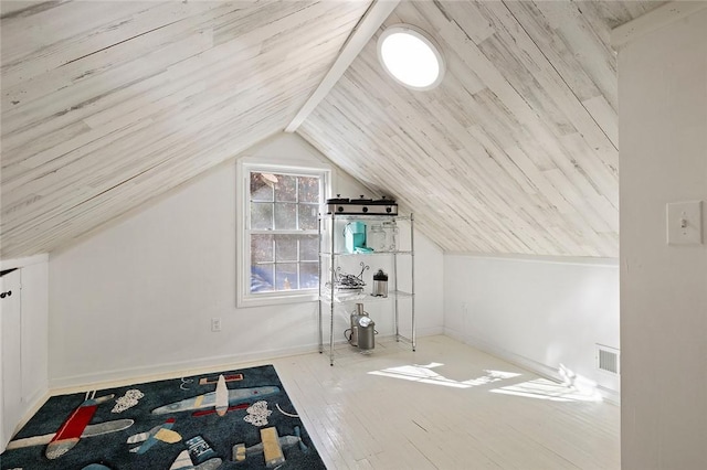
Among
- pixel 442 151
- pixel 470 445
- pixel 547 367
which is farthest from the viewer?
pixel 547 367

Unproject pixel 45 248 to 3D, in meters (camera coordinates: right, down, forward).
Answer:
(-2.14, 0.10, 2.36)

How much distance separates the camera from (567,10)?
3.85 feet

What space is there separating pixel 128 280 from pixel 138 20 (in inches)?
102

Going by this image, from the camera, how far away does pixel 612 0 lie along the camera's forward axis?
3.51 ft

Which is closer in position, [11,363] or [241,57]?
[241,57]

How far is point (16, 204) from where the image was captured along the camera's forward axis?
1261 millimetres

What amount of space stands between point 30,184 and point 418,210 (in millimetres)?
2835

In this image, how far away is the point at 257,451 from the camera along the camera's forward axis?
180 cm

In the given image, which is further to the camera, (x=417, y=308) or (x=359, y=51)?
(x=417, y=308)

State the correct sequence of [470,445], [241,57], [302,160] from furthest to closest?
[302,160] > [470,445] > [241,57]

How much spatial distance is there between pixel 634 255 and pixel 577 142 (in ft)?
2.48

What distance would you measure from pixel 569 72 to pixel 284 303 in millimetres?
2798

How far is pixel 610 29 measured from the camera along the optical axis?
1.14 meters

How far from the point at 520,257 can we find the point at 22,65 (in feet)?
10.5

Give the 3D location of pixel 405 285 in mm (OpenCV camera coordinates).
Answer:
(589, 564, 3799)

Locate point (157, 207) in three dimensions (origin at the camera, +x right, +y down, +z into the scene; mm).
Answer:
(-1661, -229, 2869)

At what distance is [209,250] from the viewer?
303cm

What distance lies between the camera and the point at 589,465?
66.1 inches

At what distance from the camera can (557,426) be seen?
2.02 meters

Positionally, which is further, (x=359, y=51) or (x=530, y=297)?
(x=530, y=297)

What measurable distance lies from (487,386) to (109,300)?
3.04 m

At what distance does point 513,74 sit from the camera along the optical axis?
1.49 metres
